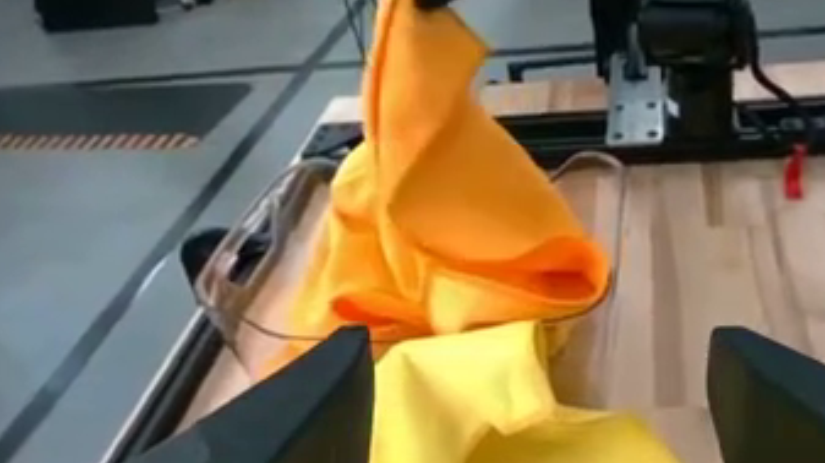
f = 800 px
Question: Could you tell me how far to the left or right the soft orange microfiber towel at (x=444, y=192) is from the fingers? Report lengths in millimetres. A rough figure will do.
Answer: 27 millimeters to the left

Question: How far ahead of your fingertips is the soft orange microfiber towel at (x=444, y=192), counting only the way the gripper faces? Report lengths in millimetres. A rough figure will do.
Answer: 339 millimeters

